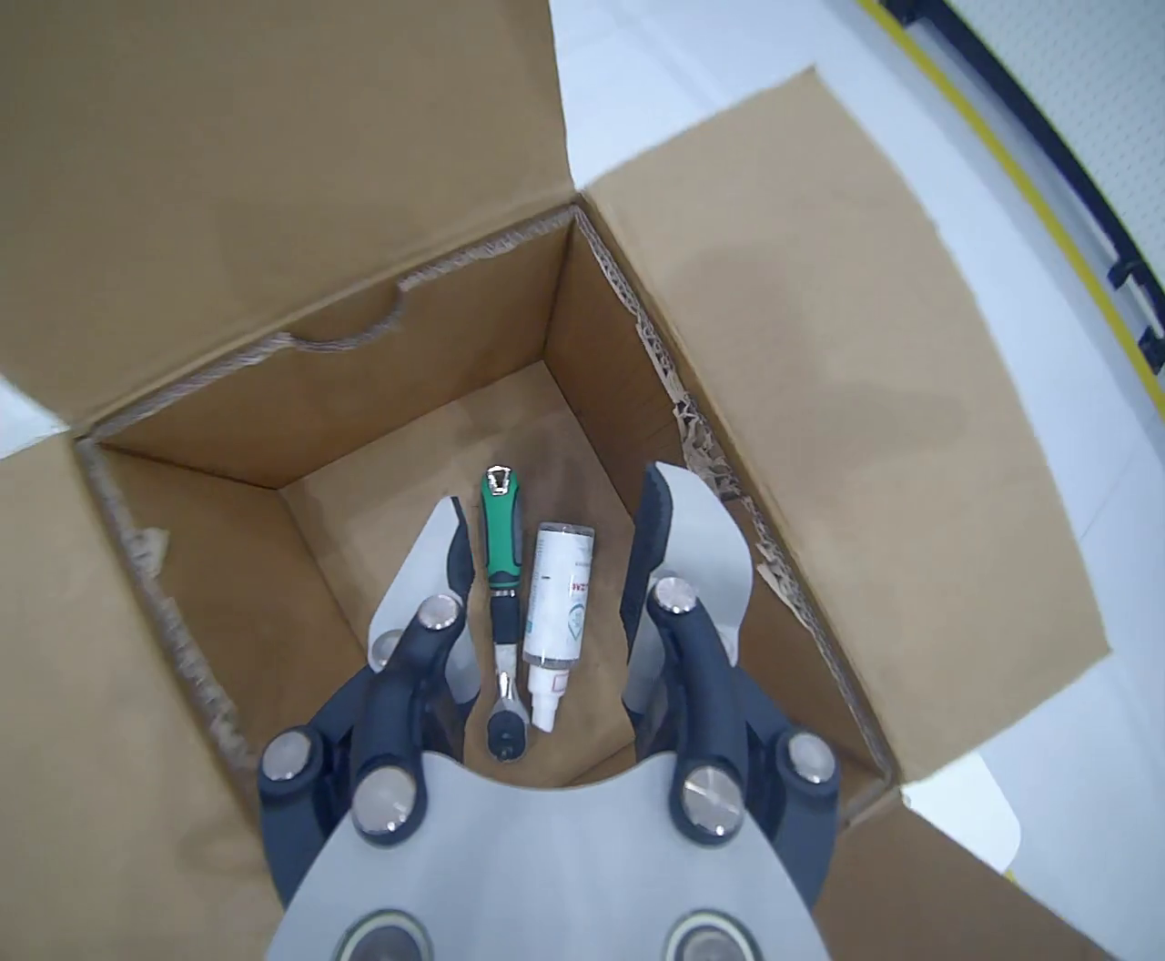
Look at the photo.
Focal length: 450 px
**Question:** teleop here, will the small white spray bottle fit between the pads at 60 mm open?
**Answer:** yep

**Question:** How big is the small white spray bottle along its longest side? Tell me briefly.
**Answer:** The maximum extent of the small white spray bottle is roughly 136 mm.

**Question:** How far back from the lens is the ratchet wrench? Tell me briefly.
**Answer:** The ratchet wrench sits 307 mm from the camera.

